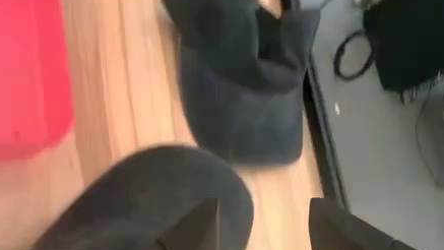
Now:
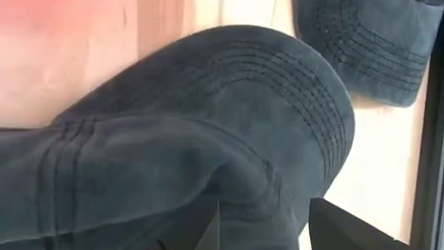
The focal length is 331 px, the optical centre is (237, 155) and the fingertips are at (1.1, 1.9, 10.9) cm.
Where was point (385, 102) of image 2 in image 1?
[274, 164]
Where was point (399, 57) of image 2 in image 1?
[271, 134]
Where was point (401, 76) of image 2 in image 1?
[278, 145]
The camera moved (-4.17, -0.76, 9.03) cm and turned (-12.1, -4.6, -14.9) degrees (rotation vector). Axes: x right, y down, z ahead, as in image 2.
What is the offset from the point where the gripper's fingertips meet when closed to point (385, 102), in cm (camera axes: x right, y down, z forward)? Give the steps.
In image 1: (274, 164)
Lens distortion: small
Without the rotation = (274, 164) rotated by (12.1, 4.6, 14.9) degrees = (307, 107)
Disparity in x = 307 - 385 = -78 px
Pixels from centre = 307 - 237 = 70 px
Depth = (focal length · move right - pixels from centre · move ahead) / disparity = (331 · (-4.17) - 70 · 9.03) / (-78) = (-1380.27 - 632.1) / (-78) = -2012.37 / (-78) = 25.8 cm
Right of the camera ≈ 11.7 cm
Down from the camera ≈ -4.2 cm
From the fingertips = (right, down, depth) - fingertips = (11.7, -4.2, 25.8) - (1.1, 1.9, 10.9) = (10.6, -6.1, 14.9) cm
Between the fingers? no
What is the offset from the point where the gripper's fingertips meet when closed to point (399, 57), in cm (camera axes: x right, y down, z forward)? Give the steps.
In image 1: (271, 134)
Lens distortion: small
Without the rotation = (271, 134) rotated by (12.1, 4.6, 14.9) degrees = (313, 75)
Disparity in x = 313 - 399 = -86 px
Pixels from centre = 313 - 237 = 76 px
Depth = (focal length · move right - pixels from centre · move ahead) / disparity = (331 · (-4.17) - 76 · 9.03) / (-86) = (-1380.27 - 686.28) / (-86) = -2066.55 / (-86) = 24.0 cm
Right of the camera ≈ 12.0 cm
Down from the camera ≈ -7.2 cm
From the fingertips = (right, down, depth) - fingertips = (12.0, -7.2, 24.0) - (1.1, 1.9, 10.9) = (10.9, -9.1, 13.1) cm
Between the fingers? no
